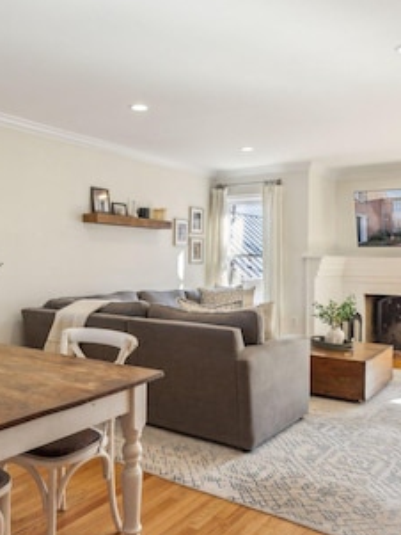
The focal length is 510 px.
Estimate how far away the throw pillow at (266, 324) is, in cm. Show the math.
Opposite edges: (264, 302), (270, 340)
Real size ≈ 26.9 cm
Apparent size = √((270 − 264)² + (340 − 302)²) = 38 px
Distance from the camera = focal length × real size ÷ apparent size = 510 × 26.9 ÷ 38 = 361.0 cm
